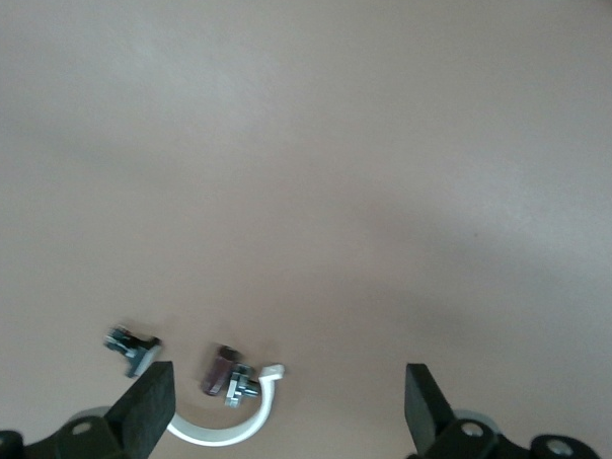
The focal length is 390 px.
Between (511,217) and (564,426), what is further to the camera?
(564,426)

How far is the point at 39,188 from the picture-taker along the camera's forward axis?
48.8cm

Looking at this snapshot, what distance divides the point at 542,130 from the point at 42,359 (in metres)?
0.710

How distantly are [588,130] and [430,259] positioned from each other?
0.238m

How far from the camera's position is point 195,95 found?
1.507ft

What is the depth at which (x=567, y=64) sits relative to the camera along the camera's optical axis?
440 mm

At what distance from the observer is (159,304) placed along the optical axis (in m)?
0.516

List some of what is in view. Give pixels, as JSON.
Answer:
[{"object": "white C-shaped ring", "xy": [225, 434]}]

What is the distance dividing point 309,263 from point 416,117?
0.219m

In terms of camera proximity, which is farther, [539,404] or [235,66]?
[539,404]

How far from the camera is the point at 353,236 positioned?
1.606 ft

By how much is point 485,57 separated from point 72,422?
1.623 ft

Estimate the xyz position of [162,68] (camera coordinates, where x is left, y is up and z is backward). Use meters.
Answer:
(0.164, 0.185, -0.454)

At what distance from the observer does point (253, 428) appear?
528 millimetres

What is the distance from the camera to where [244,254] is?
19.62 inches

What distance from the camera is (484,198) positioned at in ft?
1.556

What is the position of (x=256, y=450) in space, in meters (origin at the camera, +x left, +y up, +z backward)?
(0.071, -0.319, -0.560)
